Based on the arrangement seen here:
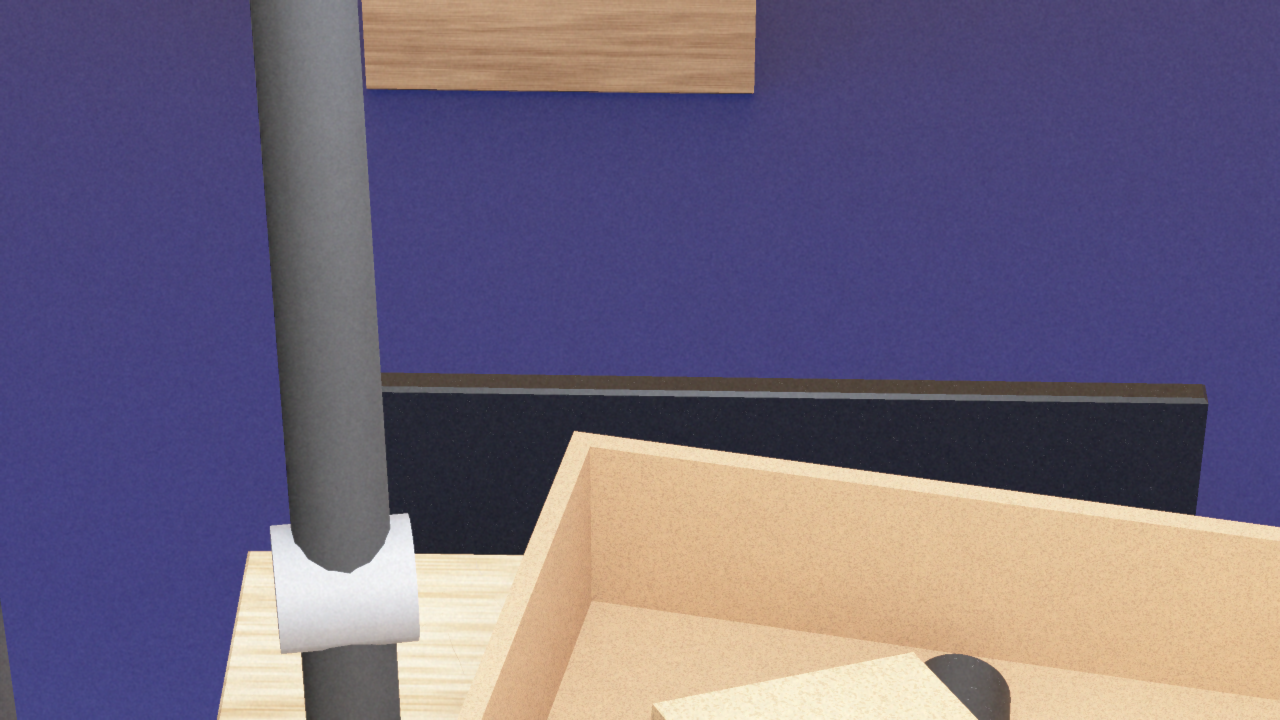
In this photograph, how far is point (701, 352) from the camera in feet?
12.300

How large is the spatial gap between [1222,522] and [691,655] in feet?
1.063

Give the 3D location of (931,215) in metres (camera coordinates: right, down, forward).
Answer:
(0.330, -0.164, 3.966)

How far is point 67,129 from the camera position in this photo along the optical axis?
411.8 cm

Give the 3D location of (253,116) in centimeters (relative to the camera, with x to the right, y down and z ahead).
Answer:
(-45.7, -28.8, 414.1)

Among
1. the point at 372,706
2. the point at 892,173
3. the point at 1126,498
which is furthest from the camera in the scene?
the point at 892,173

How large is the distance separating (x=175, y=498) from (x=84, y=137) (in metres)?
0.712

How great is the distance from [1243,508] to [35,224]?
1392 millimetres

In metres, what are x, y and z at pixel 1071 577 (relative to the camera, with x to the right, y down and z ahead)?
(0.250, 0.126, 2.030)

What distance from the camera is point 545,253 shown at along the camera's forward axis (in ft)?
12.808

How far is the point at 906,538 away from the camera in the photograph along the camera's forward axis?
2.041m

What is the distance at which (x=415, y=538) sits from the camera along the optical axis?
3447mm

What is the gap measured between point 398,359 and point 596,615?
1651mm

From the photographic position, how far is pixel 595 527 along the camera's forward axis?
208.9 centimetres

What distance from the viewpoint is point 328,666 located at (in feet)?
6.023

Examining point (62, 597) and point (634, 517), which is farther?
point (62, 597)

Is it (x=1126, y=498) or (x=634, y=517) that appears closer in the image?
(x=634, y=517)

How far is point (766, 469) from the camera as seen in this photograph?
6.682 ft

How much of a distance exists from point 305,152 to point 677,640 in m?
0.516

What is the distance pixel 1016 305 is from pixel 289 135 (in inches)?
86.96

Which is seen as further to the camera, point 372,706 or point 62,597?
point 62,597

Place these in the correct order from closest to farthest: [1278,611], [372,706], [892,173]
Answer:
[372,706], [1278,611], [892,173]

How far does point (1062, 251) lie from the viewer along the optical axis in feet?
12.816
